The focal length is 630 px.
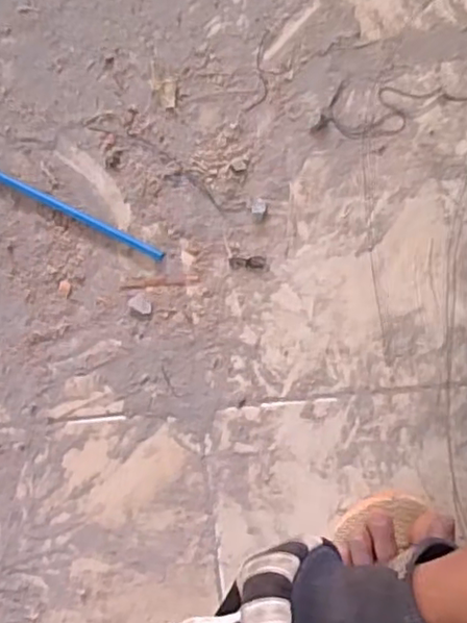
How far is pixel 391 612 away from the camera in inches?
7.99

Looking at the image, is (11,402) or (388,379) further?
(11,402)

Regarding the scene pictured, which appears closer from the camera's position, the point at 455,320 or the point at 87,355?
the point at 455,320

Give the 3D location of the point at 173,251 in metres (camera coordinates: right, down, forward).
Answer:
(-0.047, -0.047, 0.491)

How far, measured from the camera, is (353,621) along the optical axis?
0.211m

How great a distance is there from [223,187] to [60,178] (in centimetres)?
13.3

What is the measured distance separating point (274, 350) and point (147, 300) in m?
0.107

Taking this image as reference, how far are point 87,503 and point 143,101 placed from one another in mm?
325

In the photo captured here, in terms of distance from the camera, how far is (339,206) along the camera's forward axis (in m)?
0.467

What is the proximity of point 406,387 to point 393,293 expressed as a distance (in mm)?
69

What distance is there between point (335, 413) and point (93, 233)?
9.17 inches

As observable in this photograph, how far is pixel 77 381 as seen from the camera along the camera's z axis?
511 millimetres

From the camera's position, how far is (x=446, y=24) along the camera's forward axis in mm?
443

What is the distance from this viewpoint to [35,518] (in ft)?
1.714

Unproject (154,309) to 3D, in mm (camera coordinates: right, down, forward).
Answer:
(-62, -2, 496)

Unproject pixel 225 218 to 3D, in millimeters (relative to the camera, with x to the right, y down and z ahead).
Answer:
(-6, -72, 479)

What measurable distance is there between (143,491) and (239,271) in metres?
0.191

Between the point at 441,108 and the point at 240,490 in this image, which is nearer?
the point at 441,108

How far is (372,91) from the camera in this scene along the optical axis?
1.491 feet

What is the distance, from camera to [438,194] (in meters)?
0.455

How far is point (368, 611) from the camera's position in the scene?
0.209 m
